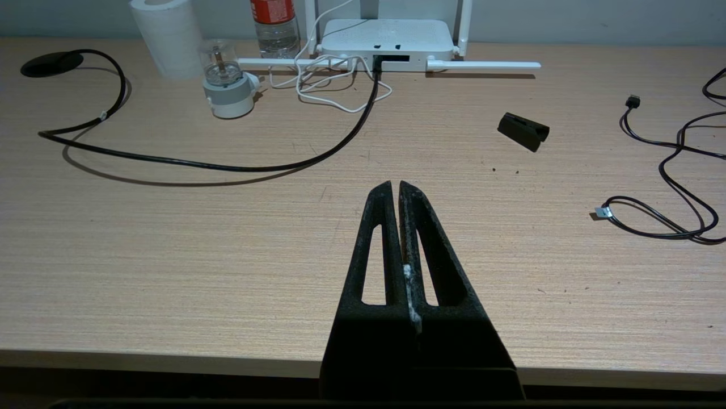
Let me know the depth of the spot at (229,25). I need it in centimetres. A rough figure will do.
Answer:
66 centimetres
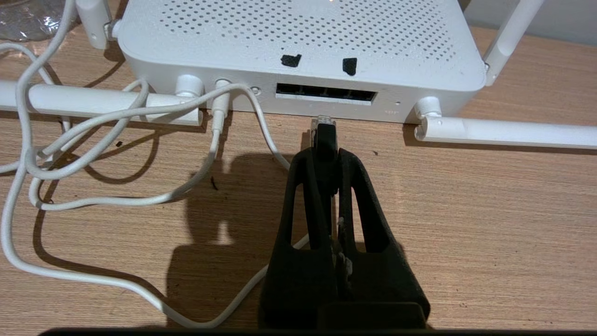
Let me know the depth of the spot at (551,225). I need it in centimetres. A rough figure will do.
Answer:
17 centimetres
